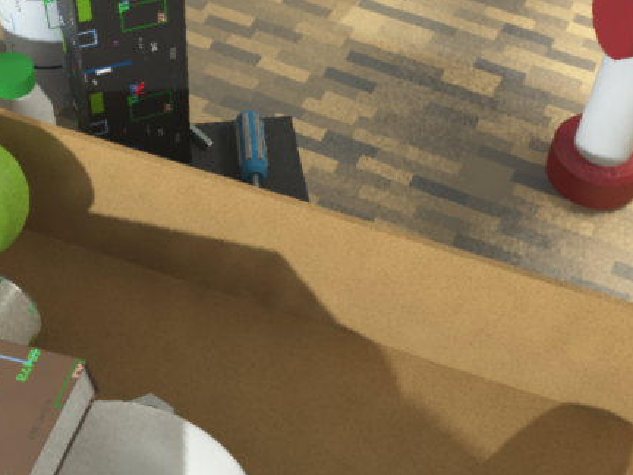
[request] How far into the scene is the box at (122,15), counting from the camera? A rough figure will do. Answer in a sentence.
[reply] It's about 29in away.
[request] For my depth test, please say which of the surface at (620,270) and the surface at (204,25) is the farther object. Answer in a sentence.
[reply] The surface at (204,25) is farther.
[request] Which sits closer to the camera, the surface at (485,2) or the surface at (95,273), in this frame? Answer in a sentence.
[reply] It looks like the surface at (95,273) is nearer.
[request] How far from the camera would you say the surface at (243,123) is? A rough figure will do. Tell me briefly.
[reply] 34in from the camera.
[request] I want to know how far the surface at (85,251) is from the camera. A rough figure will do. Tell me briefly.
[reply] Roughly 32in.
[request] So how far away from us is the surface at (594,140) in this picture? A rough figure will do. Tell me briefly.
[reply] Somewhere near 33in.
